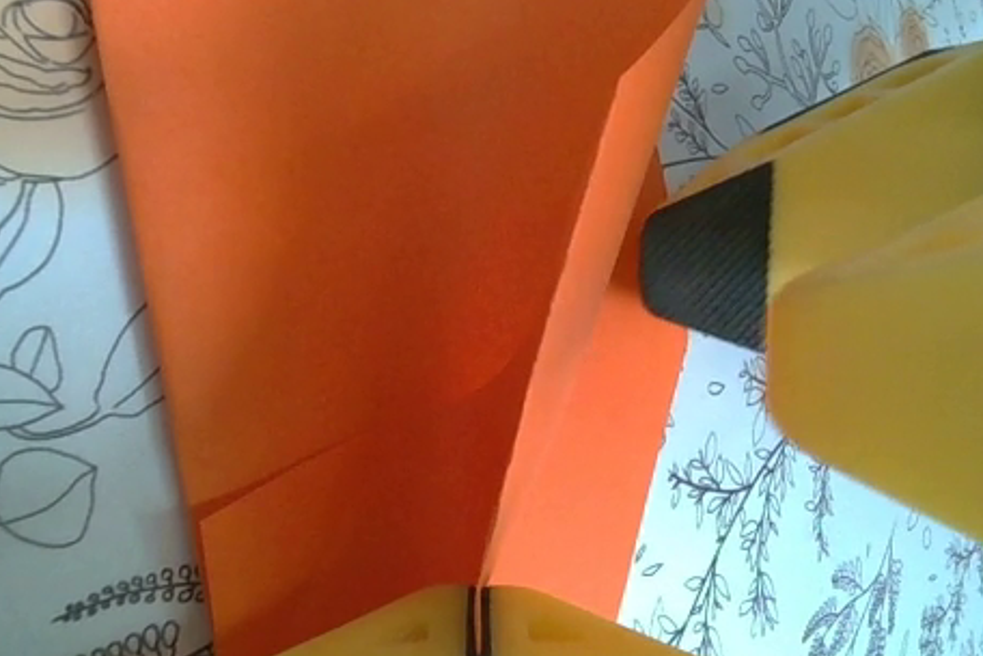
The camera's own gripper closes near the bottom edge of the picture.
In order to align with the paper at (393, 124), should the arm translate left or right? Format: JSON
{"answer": "left"}
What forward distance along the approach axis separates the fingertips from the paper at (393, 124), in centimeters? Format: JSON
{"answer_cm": 3.1}
